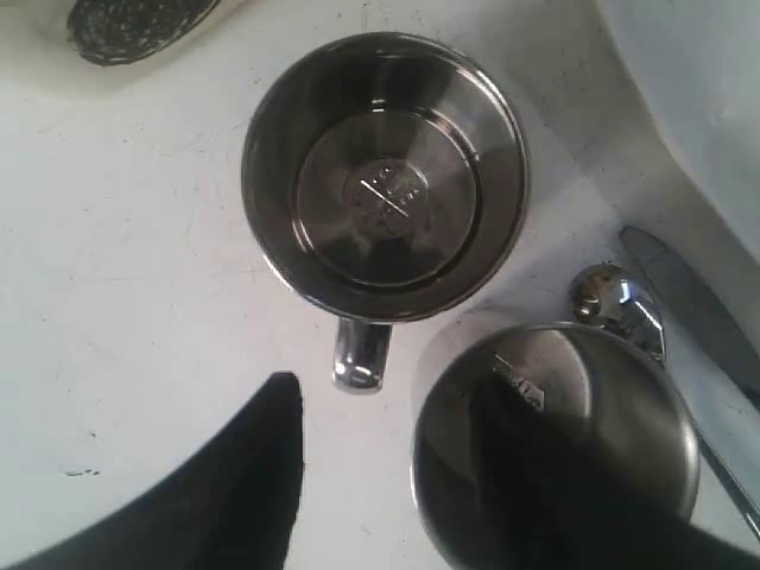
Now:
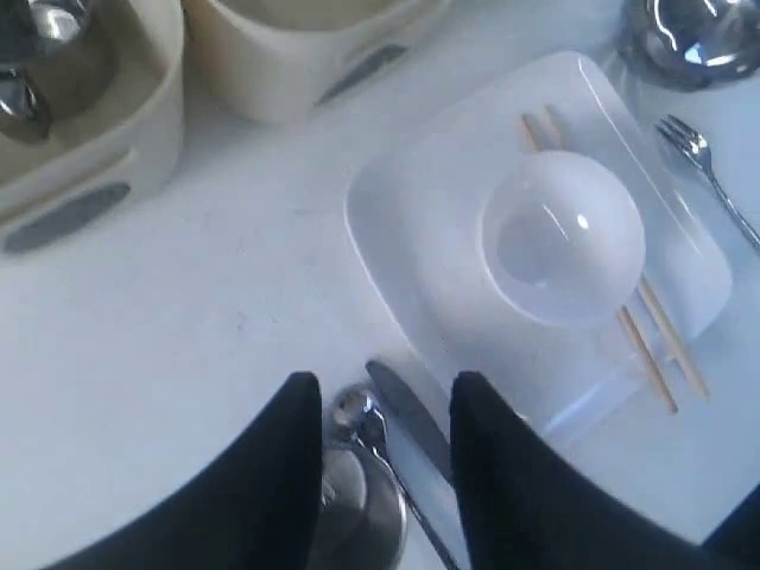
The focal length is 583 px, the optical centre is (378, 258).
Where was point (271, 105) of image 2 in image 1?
out of view
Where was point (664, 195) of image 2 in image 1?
out of view
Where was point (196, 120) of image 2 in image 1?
out of view
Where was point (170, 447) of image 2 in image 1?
[333, 343]
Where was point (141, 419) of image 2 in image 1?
[292, 306]
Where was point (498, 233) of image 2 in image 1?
out of view
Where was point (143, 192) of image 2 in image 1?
out of view
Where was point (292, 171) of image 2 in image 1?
out of view
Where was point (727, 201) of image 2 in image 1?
out of view
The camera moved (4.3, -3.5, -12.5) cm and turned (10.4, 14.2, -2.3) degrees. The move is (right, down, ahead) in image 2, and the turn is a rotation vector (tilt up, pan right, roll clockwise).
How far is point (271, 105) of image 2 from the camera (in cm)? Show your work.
Match in image 1: out of view, so can't triangulate
Estimated depth ~ 35.0 cm
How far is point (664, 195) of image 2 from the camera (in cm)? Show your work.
Match in image 1: out of view, so can't triangulate
Estimated depth ~ 43.7 cm
